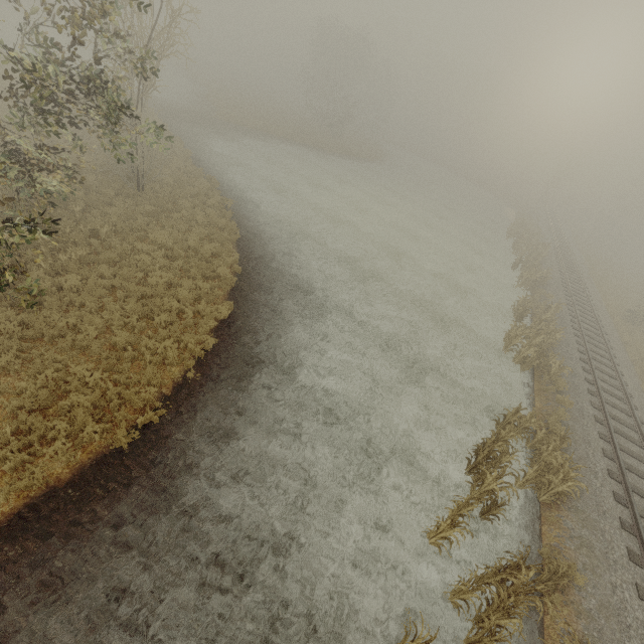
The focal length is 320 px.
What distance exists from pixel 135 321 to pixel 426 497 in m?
10.7

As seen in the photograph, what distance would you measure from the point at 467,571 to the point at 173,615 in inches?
279

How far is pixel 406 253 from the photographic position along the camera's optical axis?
2392 centimetres

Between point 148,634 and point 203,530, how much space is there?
1776 millimetres

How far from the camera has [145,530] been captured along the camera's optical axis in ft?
22.6

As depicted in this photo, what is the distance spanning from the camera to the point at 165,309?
11.1 m

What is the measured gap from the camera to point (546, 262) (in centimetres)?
3139

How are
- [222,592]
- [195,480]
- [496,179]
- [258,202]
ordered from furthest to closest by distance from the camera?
[496,179]
[258,202]
[195,480]
[222,592]

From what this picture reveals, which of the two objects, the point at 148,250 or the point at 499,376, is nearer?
the point at 148,250

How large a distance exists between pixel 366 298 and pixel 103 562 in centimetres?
1403

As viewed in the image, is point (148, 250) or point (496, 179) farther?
point (496, 179)

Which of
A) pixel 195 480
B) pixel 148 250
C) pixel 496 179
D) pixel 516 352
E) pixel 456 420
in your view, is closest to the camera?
pixel 195 480

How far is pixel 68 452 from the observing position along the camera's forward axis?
731cm

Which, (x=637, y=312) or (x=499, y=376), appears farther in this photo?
(x=637, y=312)

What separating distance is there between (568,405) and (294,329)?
40.6 feet

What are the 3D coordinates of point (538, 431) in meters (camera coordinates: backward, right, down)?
(-11.85, 7.98, 4.02)

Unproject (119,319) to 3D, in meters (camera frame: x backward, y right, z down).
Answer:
(-10.54, -6.64, -0.08)

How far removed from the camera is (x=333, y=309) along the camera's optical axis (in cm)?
1534
